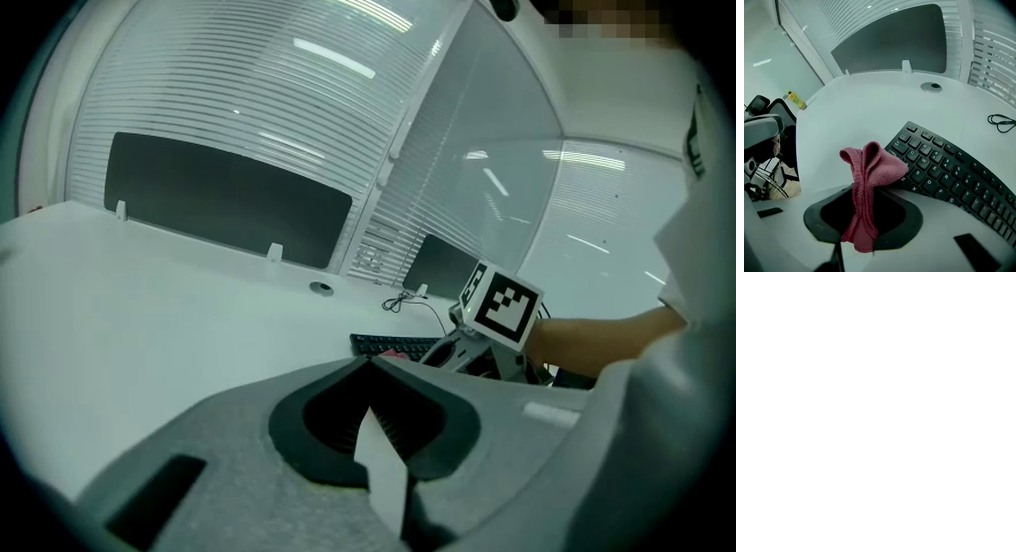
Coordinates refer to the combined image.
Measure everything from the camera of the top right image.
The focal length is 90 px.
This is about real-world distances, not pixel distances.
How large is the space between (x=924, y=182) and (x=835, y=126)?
0.281 meters

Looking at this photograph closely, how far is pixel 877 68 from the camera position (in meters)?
0.434

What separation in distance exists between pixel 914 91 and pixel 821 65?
5.011 feet

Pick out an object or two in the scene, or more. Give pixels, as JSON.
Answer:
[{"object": "cable", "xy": [1010, 123]}]

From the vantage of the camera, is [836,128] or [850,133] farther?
[836,128]

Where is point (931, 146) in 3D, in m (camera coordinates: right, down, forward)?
(0.080, 0.015, 0.129)

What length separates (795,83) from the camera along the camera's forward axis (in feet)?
3.577

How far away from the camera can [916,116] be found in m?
0.199

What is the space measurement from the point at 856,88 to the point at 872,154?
0.404m

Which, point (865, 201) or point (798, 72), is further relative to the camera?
point (798, 72)

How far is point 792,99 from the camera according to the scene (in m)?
0.449

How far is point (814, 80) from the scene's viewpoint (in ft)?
4.267

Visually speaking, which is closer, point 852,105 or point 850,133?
point 850,133

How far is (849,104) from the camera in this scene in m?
0.323

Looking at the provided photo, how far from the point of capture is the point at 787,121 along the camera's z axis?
556 millimetres

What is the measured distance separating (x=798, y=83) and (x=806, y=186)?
2.054m

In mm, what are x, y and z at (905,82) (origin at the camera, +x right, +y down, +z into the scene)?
(101, -200, 305)

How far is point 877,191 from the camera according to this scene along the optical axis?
8.2cm
